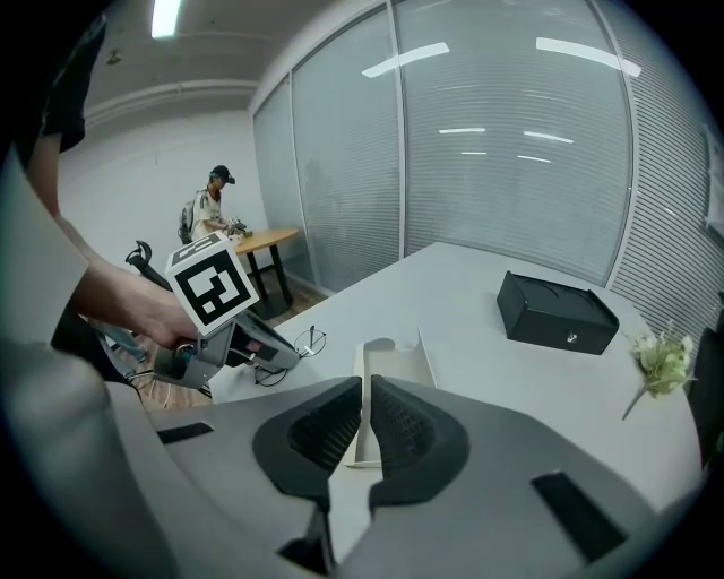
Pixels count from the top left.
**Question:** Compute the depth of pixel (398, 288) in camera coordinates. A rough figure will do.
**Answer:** 45 cm

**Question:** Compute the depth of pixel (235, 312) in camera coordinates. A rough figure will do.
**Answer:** 14 cm

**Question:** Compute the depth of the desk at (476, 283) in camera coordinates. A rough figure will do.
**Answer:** 46 cm

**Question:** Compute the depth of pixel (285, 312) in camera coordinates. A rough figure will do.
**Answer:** 183 cm

